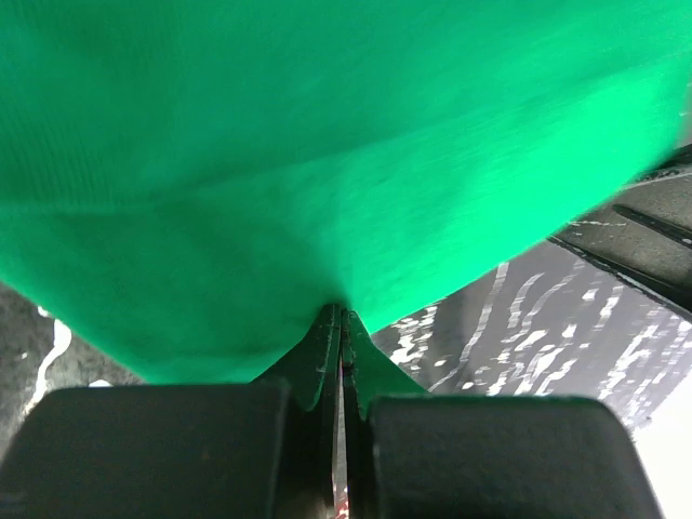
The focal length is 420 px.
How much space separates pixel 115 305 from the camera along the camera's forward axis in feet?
0.37

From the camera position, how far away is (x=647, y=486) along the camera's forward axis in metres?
0.03

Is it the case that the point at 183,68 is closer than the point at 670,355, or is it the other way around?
the point at 183,68

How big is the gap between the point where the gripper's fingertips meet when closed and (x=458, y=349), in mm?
116

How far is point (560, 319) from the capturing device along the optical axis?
0.922 feet

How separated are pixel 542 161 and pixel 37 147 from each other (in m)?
0.15

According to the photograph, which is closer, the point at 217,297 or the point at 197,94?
the point at 197,94

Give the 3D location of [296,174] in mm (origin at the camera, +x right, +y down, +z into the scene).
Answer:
(-14, -24, 116)

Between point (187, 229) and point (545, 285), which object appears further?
point (545, 285)

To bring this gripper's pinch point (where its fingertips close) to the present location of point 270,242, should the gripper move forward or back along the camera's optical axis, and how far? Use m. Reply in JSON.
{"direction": "back", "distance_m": 0.029}

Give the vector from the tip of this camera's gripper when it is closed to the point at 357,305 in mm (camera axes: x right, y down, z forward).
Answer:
(5, -5, -4)

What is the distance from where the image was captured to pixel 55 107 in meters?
0.09

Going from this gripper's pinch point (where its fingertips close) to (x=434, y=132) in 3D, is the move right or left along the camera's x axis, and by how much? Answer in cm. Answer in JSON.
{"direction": "right", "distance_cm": 2.7}

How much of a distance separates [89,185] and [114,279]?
25mm

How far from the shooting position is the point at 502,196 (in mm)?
147

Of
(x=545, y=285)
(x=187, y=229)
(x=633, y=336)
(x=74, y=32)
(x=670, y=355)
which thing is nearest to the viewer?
(x=74, y=32)

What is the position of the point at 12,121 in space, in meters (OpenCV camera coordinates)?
(-0.070, -0.030, 0.087)

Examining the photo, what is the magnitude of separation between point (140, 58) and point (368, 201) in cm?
6.8

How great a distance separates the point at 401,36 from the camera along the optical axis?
0.11m

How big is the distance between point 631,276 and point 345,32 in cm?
14.0

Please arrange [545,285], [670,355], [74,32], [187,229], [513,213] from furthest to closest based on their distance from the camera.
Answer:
[670,355], [545,285], [513,213], [187,229], [74,32]

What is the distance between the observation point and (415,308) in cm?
16.5

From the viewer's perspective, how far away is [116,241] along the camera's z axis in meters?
0.11

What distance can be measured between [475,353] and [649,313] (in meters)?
0.21

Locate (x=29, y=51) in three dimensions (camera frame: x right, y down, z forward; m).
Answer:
(-0.063, -0.042, 0.082)

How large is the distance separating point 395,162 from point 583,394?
390mm

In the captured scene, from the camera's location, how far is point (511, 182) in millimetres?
146
